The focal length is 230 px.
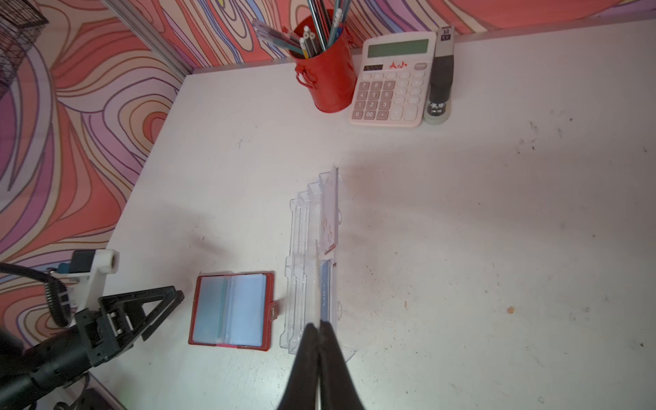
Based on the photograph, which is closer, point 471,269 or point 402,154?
point 471,269

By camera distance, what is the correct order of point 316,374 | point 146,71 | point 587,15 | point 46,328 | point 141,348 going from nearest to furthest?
1. point 316,374
2. point 587,15
3. point 141,348
4. point 46,328
5. point 146,71

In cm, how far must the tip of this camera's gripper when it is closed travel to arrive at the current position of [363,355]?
24.4

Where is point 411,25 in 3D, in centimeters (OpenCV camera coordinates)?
(17.7, -30.5, 41.6)

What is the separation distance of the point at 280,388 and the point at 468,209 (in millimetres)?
339

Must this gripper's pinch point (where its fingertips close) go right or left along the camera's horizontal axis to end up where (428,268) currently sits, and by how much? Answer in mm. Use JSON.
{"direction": "right", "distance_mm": 148}

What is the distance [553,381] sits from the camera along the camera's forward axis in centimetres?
22.5

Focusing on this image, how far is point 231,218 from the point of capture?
0.44 meters

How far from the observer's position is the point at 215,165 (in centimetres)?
50.8

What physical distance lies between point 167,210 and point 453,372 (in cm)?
57.7

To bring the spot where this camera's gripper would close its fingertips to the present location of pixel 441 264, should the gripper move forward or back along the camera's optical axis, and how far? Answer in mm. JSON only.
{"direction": "forward", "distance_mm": 197}

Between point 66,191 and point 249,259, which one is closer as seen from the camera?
point 249,259

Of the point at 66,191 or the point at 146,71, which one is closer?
the point at 66,191

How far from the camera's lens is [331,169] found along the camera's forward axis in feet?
1.29

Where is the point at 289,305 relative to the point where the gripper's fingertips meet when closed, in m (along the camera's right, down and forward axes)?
(-0.037, 0.093, 0.250)

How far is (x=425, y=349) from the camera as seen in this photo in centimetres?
27.0

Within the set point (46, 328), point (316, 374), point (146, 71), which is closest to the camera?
point (316, 374)

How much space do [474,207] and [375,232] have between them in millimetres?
130

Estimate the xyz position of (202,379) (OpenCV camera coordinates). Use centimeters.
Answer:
(-17.6, 25.8, 35.9)

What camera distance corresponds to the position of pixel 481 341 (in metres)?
0.25

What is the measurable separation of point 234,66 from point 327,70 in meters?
0.40

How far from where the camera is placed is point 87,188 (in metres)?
0.56

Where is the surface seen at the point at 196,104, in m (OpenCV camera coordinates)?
(-0.320, -0.253, 0.621)

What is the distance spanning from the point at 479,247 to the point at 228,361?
0.39 metres

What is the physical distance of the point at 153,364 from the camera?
40.2 cm

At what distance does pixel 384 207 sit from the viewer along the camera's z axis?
34.2cm

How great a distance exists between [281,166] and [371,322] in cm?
28.9
